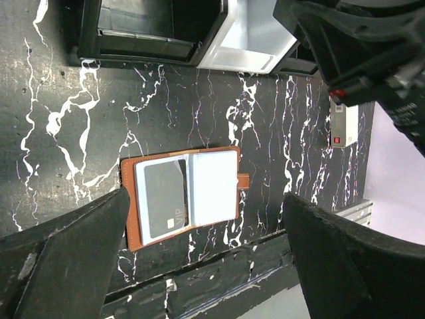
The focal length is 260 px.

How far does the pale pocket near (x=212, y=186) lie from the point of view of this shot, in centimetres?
Approx. 33 cm.
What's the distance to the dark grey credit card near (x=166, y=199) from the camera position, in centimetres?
Approx. 30 cm.
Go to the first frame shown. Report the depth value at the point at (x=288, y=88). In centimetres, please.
Approx. 44 cm.
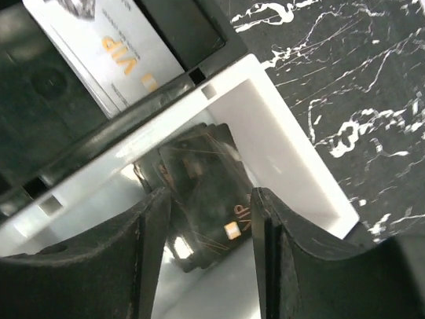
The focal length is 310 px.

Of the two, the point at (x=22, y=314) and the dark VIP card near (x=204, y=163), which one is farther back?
The dark VIP card near (x=204, y=163).
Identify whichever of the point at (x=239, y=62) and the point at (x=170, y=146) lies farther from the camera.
The point at (x=170, y=146).
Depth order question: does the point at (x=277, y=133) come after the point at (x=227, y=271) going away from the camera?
No.
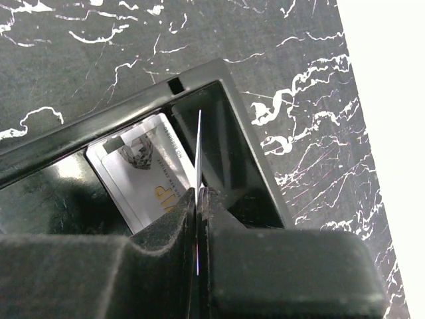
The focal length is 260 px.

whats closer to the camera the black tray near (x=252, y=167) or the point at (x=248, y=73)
The black tray near (x=252, y=167).
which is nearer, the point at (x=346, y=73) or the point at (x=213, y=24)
The point at (x=213, y=24).
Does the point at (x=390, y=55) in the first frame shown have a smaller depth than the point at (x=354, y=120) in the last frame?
Yes.
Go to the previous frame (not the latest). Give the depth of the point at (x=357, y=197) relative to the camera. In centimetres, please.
Approx. 28 cm.
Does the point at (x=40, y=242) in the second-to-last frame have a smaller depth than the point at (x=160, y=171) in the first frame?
Yes.
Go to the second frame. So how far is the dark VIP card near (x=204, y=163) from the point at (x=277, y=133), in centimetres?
Approx. 6 cm.
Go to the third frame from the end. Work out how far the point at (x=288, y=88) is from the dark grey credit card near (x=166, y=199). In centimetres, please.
Approx. 28 cm.
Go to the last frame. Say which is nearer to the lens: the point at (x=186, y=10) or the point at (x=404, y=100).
The point at (x=186, y=10).
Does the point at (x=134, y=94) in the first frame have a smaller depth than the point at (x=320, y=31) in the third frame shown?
Yes.
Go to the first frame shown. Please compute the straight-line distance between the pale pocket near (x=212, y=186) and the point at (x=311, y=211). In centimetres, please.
Approx. 23 cm.
